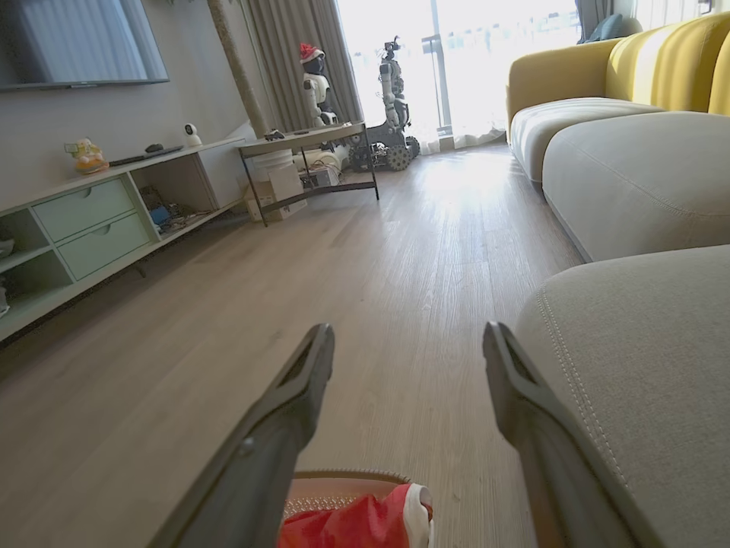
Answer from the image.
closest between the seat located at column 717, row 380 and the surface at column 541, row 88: The seat located at column 717, row 380
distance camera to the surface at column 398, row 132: 319 cm
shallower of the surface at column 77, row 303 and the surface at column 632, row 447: The surface at column 632, row 447
